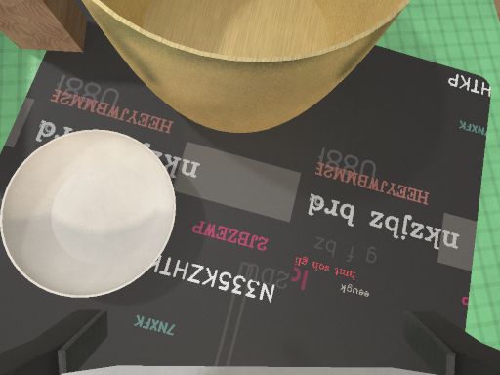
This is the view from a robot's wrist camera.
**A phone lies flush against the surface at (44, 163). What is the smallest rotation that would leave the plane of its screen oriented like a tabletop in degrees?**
~55 degrees

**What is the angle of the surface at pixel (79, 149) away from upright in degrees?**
~43 degrees

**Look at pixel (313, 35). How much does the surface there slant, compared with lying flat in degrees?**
~0 degrees

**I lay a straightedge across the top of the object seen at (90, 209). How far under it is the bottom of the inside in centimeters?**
~2 cm

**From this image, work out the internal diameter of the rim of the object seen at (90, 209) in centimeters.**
~12 cm

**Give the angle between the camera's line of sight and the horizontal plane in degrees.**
~79 degrees

